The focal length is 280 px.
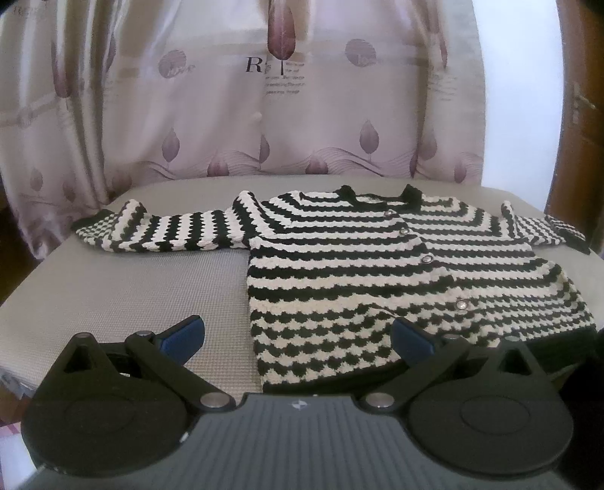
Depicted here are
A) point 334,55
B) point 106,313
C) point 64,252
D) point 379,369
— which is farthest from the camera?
point 334,55

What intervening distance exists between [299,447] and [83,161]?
0.782 metres

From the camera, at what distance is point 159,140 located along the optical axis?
1.989 ft

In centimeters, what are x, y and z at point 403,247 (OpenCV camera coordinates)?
(13.3, -0.4, 34.5)

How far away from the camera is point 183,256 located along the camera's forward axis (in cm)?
33.1

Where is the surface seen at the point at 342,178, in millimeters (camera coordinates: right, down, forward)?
(104, -175, 660)

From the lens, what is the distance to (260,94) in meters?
0.572

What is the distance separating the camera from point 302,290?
0.273 metres

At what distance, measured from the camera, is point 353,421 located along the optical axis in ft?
0.179

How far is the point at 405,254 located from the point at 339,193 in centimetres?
23.4

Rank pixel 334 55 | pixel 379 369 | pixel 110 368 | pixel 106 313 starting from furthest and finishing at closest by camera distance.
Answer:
1. pixel 334 55
2. pixel 106 313
3. pixel 379 369
4. pixel 110 368

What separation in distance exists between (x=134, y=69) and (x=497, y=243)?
824 mm

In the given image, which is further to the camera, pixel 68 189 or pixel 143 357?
pixel 68 189

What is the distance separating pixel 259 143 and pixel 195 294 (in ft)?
1.535

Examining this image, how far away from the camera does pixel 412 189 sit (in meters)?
0.530

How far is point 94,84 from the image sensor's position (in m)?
0.447

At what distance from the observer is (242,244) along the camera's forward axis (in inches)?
13.71

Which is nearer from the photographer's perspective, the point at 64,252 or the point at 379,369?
the point at 379,369

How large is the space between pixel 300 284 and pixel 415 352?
0.185 m

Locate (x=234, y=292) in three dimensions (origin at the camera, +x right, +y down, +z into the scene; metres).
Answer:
(-0.064, 0.042, 0.273)

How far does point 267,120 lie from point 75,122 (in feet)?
1.644

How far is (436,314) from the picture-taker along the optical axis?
0.233m

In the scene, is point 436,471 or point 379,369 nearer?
point 436,471
